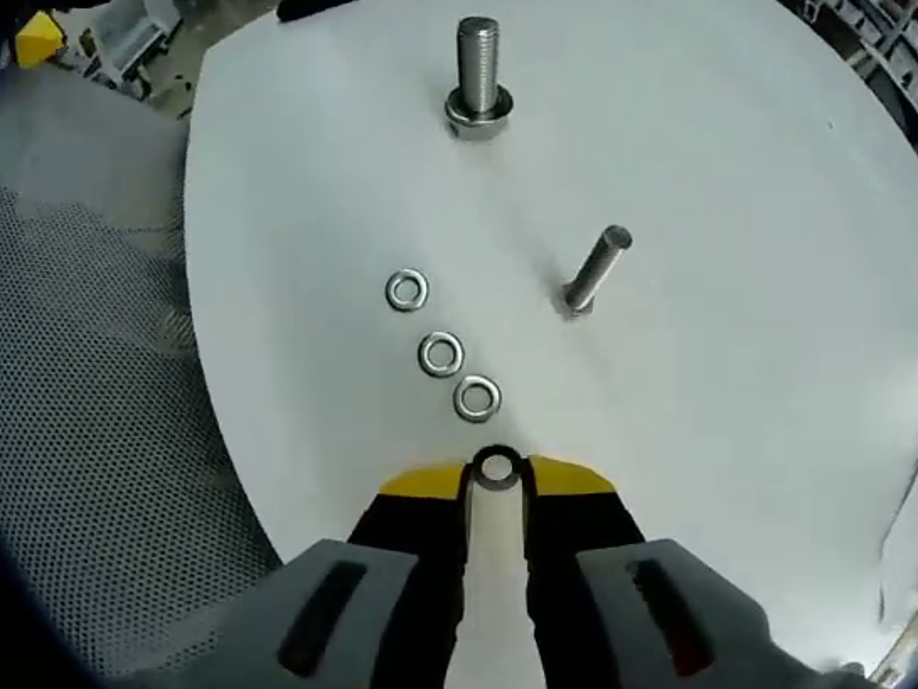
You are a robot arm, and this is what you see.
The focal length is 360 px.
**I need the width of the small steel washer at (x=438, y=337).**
Around 0.019 meters, I'd say.

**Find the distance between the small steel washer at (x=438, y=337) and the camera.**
Roughly 0.149 meters.

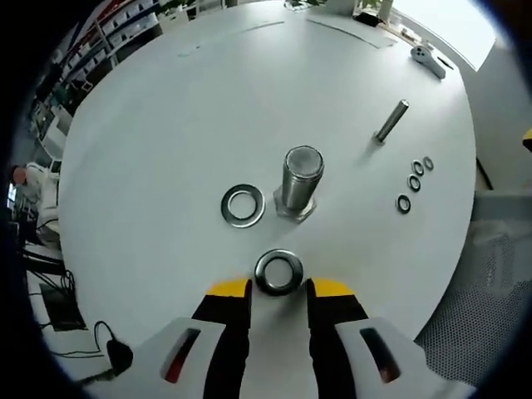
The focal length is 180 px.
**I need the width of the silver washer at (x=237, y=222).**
Around 0.036 meters, I'd say.

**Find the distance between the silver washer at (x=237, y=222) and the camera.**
Roughly 0.138 meters.

